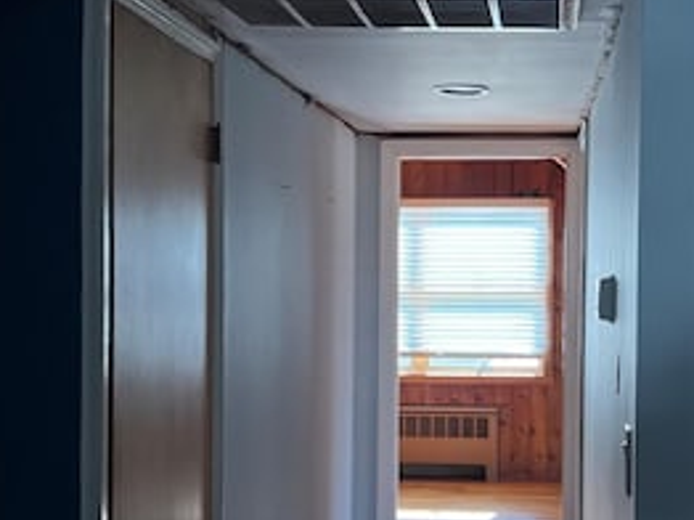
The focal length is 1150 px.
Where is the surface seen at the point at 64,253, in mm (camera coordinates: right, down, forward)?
(-507, -10, 2134)

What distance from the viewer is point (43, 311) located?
214cm

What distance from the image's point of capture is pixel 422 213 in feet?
25.6

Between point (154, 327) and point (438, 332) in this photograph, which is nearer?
point (154, 327)

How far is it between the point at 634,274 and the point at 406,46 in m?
1.23

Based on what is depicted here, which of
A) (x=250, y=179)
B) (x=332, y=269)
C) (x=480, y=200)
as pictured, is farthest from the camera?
(x=480, y=200)

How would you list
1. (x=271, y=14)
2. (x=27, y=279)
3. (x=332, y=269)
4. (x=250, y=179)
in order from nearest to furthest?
(x=27, y=279)
(x=271, y=14)
(x=250, y=179)
(x=332, y=269)

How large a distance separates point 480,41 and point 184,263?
89cm

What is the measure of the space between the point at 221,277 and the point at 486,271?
5.09 metres

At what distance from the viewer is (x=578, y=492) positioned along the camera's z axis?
4.60 meters

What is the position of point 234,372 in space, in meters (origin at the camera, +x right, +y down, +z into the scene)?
(-0.29, 0.30, 3.05)

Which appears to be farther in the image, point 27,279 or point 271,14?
point 271,14

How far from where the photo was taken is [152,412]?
2441 millimetres

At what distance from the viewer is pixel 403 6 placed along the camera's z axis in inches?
95.9

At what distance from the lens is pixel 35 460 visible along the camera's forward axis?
7.03 ft

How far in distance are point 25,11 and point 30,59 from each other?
0.08 meters

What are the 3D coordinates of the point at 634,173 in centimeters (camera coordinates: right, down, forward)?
(50, -15, 197)

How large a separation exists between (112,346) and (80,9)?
2.02 feet

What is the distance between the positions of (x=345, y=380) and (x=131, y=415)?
253 cm

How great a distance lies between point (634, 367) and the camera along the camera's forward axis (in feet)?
6.19

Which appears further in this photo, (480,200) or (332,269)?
(480,200)

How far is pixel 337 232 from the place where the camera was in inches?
181

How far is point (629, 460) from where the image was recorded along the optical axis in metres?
2.07
